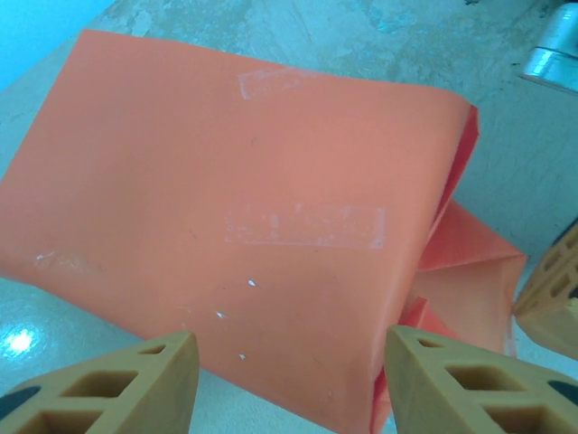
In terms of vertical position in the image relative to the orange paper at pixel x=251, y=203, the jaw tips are further down.
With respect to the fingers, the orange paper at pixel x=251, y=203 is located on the left.
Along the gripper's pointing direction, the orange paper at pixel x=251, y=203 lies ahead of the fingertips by 7.1 cm.
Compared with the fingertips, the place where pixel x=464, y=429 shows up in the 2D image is lower.
